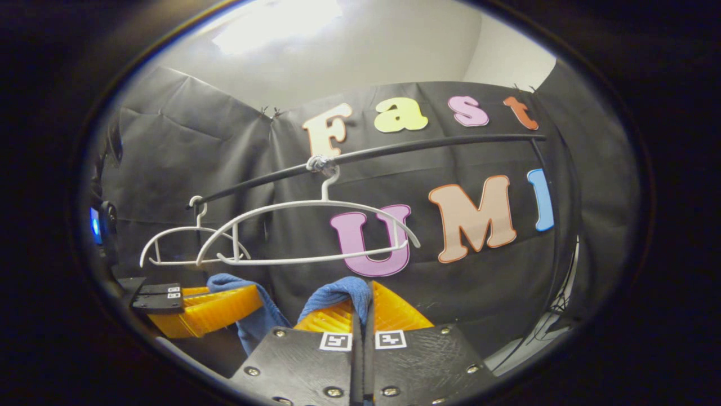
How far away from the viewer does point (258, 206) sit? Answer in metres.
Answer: 0.655 m.
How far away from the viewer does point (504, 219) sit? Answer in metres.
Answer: 0.537 m.
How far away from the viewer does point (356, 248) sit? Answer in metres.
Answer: 0.677 m.
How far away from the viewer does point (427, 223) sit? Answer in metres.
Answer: 0.611 m.
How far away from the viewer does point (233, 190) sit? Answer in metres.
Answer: 0.333 m.
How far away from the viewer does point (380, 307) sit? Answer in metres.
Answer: 0.097 m.
